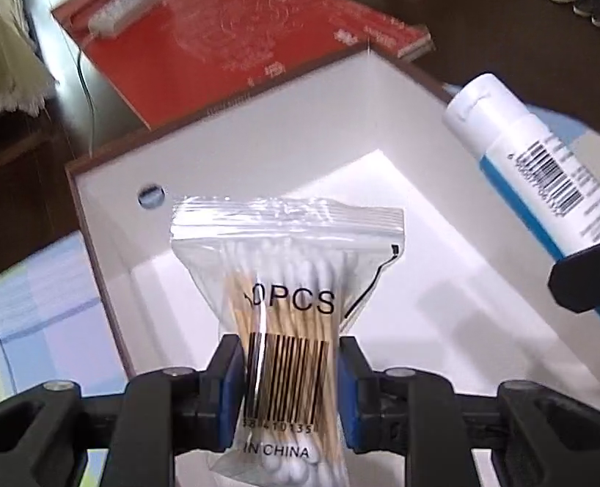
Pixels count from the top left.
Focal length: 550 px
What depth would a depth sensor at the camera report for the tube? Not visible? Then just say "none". Depth: 18.2 cm.
